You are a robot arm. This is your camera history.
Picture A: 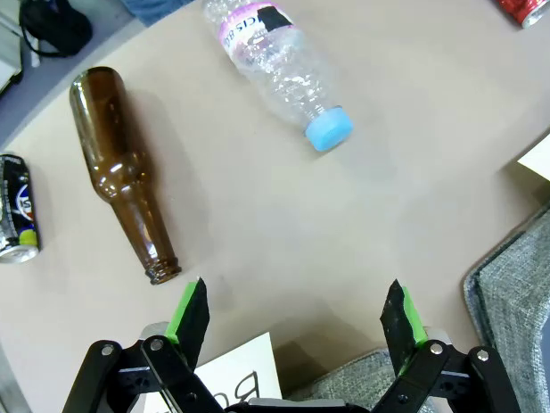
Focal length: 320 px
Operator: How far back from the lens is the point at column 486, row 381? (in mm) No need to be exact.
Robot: ~74 mm
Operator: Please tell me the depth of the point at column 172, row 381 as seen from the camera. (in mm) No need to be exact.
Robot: ~78 mm
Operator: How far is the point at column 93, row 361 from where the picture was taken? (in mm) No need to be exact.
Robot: ~83 mm
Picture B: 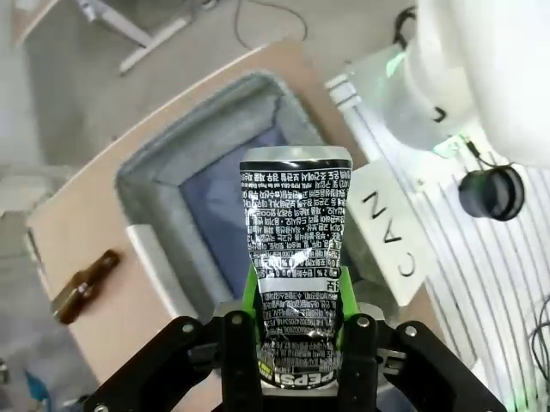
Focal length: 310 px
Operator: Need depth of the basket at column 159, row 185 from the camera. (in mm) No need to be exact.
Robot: ~376 mm
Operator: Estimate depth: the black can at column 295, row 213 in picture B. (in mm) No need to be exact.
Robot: ~113 mm
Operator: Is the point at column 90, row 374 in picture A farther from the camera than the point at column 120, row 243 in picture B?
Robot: no
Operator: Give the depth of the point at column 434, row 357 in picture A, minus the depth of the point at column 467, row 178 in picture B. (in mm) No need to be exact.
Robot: -281 mm
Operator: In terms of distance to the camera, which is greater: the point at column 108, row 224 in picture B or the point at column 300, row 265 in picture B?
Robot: the point at column 108, row 224 in picture B
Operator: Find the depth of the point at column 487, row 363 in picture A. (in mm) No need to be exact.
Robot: ~81 mm
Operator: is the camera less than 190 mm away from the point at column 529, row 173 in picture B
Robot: no
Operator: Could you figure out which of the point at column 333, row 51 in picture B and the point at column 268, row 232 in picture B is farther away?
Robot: the point at column 333, row 51 in picture B
